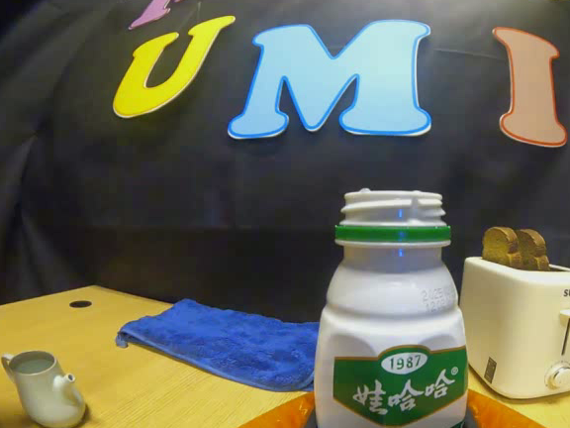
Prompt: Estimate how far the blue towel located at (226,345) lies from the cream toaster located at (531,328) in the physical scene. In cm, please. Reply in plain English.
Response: Around 35.8 centimeters, point to point.

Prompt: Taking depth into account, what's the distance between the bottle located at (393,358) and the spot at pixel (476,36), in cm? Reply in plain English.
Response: Roughly 68.0 centimeters in a straight line.

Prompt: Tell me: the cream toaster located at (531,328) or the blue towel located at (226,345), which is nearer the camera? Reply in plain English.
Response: It's the cream toaster.

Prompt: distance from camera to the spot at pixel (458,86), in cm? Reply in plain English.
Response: About 45.6 centimeters from the camera.

